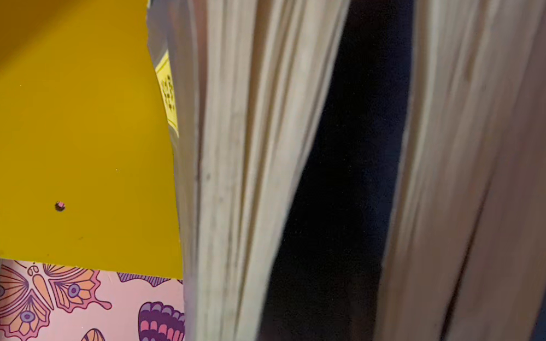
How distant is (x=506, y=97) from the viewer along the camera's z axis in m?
0.079

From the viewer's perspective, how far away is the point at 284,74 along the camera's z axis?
0.067 meters

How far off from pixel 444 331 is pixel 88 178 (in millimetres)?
205

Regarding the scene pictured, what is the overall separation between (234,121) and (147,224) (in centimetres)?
19.3

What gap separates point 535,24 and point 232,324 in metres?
0.078

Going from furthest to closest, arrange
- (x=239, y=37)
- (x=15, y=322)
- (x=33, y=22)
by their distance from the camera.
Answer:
(x=15, y=322)
(x=33, y=22)
(x=239, y=37)

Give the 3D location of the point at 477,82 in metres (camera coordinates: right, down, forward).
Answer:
(0.036, -0.015, 0.075)

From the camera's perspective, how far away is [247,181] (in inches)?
2.68

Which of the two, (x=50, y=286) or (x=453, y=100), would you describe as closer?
(x=453, y=100)

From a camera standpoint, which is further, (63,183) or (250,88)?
(63,183)

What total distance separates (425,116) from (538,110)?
0.032m

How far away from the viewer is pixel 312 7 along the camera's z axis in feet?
0.221

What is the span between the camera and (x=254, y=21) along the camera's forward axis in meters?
0.066

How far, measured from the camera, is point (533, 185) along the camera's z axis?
91mm

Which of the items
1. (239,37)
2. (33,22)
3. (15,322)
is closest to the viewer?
(239,37)

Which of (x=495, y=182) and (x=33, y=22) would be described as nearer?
(x=495, y=182)

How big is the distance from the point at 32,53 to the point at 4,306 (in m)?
0.480

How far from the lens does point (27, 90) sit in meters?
0.200

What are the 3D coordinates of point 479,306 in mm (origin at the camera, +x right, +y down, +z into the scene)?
(44, 28, 88)

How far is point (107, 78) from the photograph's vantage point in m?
0.218

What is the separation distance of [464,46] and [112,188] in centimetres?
20.7

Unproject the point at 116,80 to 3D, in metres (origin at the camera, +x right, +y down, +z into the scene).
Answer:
(-0.099, -0.053, 0.220)

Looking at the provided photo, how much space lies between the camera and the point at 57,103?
8.16 inches
